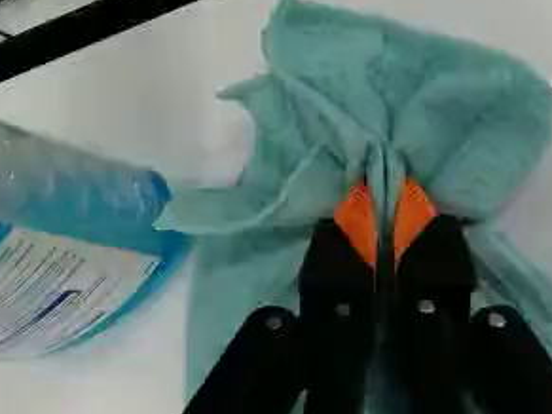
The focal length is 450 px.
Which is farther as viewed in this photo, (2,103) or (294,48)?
(2,103)

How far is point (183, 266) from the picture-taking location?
0.811 feet

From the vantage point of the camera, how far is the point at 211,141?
10.07 inches

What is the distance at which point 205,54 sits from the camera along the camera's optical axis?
0.885 ft

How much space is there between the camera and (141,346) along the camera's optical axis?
248 mm

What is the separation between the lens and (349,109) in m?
0.16

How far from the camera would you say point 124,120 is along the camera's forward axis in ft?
0.92

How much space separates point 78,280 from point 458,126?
155mm

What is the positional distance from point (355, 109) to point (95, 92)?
19.2cm

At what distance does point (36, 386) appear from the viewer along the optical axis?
0.871ft

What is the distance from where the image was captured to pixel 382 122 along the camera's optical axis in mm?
159

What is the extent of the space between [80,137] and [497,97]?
9.34 inches

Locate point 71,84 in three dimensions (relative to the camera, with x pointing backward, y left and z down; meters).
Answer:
(-0.303, 0.123, -0.077)

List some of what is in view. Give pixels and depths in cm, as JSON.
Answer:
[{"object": "towel", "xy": [412, 101], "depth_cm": 15.6}]

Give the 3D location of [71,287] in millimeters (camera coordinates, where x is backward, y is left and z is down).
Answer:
(-200, 74, 28)

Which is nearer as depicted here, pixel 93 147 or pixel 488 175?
pixel 488 175

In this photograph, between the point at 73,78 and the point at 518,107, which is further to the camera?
the point at 73,78

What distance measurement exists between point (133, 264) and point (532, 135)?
0.564 feet
